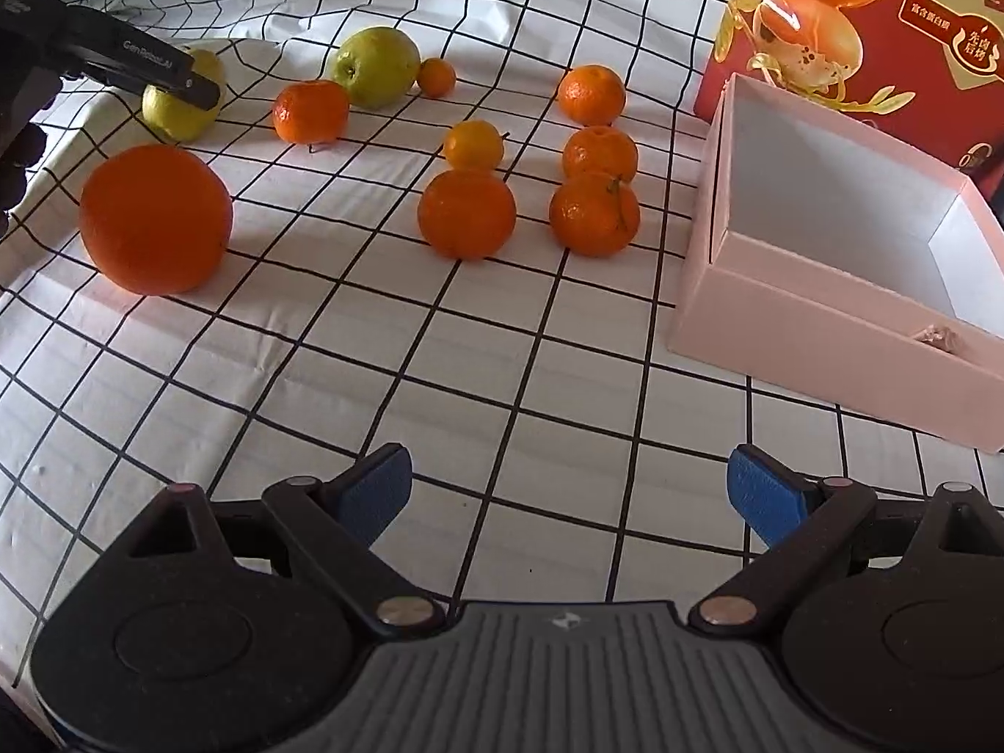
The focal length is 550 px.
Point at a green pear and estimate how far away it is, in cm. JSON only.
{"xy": [375, 66], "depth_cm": 31.0}
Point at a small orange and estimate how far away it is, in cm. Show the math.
Pixel: (464, 208)
Endpoints: (418, 208), (515, 220)
Size in pixels = sqrt((515 - 418)^2 + (220 - 208)^2) = 98 px
Physical size ≈ 4.5 cm
Depth = focal length * physical size / size in pixels = 550 * 4.5 / 98 = 25.3 cm
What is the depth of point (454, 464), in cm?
18.5
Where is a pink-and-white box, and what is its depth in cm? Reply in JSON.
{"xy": [839, 248], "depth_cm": 31.8}
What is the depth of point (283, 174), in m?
0.28
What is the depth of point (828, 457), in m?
0.21
